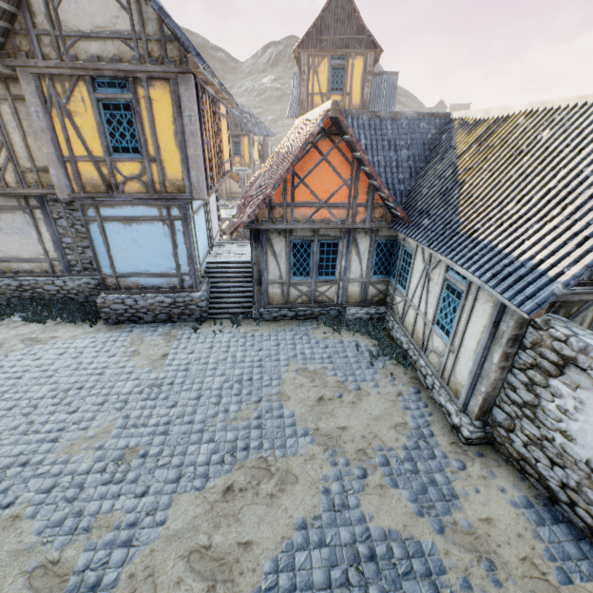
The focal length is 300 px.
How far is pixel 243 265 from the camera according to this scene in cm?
1152

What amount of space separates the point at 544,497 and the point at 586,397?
223 cm

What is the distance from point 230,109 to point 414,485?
2980cm

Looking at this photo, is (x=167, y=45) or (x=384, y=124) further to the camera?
(x=384, y=124)

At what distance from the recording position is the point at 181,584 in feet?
14.1

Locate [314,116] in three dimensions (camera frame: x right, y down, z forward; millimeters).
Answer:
(523, -5325, 9009)

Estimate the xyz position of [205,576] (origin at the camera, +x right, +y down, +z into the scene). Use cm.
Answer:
(-131, 404, 437)

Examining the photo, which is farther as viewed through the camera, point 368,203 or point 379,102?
point 379,102

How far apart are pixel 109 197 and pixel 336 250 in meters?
6.82

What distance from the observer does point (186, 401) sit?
7267 millimetres

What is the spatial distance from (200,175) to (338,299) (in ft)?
19.2

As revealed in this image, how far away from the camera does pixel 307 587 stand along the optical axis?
428 centimetres

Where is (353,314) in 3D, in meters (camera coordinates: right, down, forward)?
(1.96, 0.60, 10.35)

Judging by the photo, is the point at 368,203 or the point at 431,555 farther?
the point at 368,203

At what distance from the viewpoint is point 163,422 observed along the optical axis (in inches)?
265

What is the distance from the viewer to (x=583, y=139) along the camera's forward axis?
5366 mm

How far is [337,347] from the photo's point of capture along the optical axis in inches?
366

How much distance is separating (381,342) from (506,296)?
483cm

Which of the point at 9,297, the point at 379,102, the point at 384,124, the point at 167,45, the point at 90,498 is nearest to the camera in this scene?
the point at 90,498

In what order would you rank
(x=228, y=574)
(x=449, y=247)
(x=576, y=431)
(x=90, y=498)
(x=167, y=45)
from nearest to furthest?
(x=228, y=574), (x=576, y=431), (x=90, y=498), (x=449, y=247), (x=167, y=45)

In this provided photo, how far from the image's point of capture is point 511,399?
5746mm

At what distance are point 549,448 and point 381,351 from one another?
4371 mm

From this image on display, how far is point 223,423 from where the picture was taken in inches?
265
